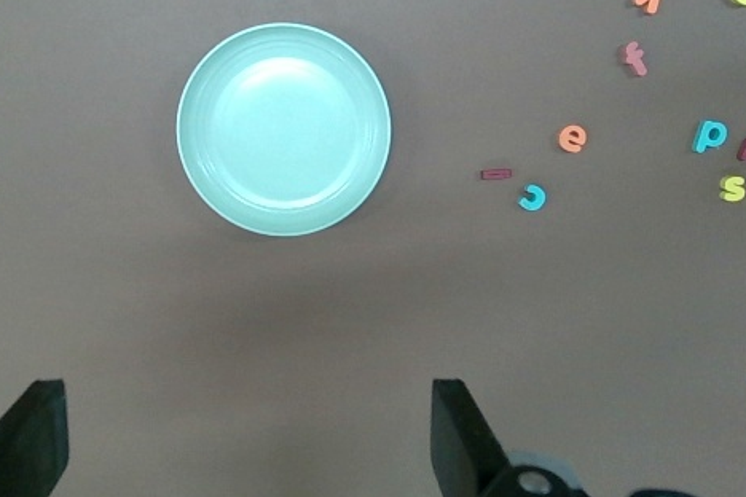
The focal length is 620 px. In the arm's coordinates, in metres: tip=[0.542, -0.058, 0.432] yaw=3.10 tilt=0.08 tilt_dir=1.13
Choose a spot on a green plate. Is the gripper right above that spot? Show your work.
Green plate: pixel (282, 125)
Where the gripper would land: (293, 152)
Error right in the image ≈ -0.009 m
Error up in the image ≈ 0.027 m
Image right, in the arm's axes = (cos(yaw), sin(yaw)) = (cos(3.10), sin(3.10)) = (-0.999, 0.042)
Image up, in the arm's axes = (-sin(yaw), cos(yaw)) = (-0.042, -0.999)
Move = error right × image right + error up × image up = -0.009 × (-0.999, 0.042) + 0.027 × (-0.042, -0.999) = (0.008, -0.027) m
Target = tip + move = (0.542, -0.058) + (0.008, -0.027) = (0.550, -0.085) m
Length of the move = √(0.008² + (-0.027)²) = 0.028 m
Lined up (within 0.02 m)? 0.028 ≥ 0.02, so no
